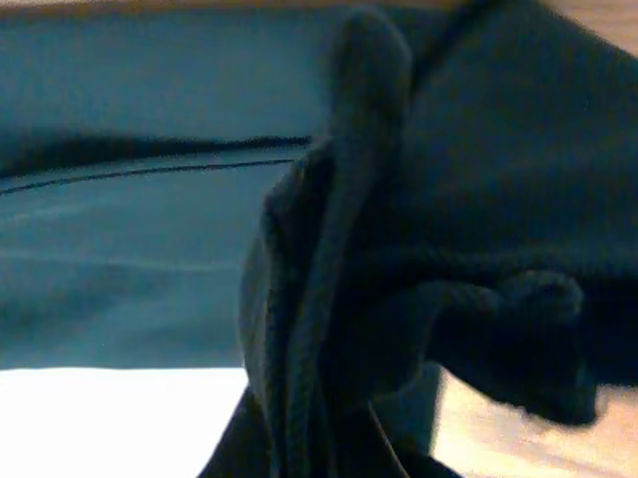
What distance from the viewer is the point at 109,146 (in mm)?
200

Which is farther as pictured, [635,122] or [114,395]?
[114,395]

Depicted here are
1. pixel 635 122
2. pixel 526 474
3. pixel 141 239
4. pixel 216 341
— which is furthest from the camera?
pixel 526 474

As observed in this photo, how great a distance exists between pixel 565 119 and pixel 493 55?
33 mm

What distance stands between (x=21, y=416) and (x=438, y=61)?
258 mm

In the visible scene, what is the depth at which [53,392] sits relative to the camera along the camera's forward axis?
254 millimetres

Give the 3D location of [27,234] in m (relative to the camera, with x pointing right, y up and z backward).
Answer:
(-0.123, 0.002, -0.215)

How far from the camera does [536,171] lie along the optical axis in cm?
17.9

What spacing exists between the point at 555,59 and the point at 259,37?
104 mm

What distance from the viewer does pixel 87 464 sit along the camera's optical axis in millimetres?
273

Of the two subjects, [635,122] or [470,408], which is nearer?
[635,122]

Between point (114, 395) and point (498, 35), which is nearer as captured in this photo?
point (498, 35)

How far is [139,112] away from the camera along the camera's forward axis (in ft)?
0.639

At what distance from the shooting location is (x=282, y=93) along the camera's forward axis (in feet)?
0.628

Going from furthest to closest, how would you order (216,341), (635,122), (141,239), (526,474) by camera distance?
(526,474)
(216,341)
(141,239)
(635,122)

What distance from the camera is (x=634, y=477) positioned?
0.263 meters

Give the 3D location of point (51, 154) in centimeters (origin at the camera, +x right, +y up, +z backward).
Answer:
(-10.6, 3.4, -20.2)

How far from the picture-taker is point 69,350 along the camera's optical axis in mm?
241

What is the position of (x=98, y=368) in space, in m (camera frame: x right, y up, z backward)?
(-0.105, -0.061, -0.247)

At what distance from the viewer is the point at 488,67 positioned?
0.591 ft

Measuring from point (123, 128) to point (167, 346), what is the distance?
0.329 feet

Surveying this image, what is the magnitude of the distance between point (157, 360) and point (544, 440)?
189 millimetres

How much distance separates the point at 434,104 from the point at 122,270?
0.145 m
